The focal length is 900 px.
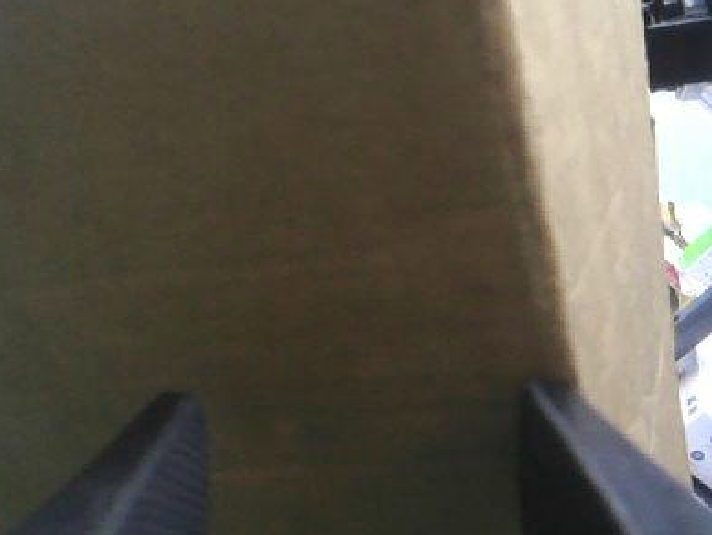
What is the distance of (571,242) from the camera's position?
11.7 centimetres

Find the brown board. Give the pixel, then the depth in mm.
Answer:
(237,149), 112 mm

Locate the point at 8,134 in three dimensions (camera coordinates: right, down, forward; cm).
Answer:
(-4.6, -1.8, 12.0)

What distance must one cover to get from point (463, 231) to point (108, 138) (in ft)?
0.155

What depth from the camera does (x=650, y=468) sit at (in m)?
0.093

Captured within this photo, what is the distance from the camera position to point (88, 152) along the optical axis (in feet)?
0.387

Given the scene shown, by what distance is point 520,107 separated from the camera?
0.102 m

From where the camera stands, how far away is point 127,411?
0.441 feet

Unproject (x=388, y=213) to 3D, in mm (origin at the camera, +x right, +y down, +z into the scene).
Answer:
(4, -7, 110)

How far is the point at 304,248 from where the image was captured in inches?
4.53

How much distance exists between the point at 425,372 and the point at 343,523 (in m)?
0.029

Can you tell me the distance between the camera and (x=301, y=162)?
110 mm

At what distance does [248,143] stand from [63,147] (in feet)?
0.086

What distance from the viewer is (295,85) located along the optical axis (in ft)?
0.348

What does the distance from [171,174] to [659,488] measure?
0.068 meters
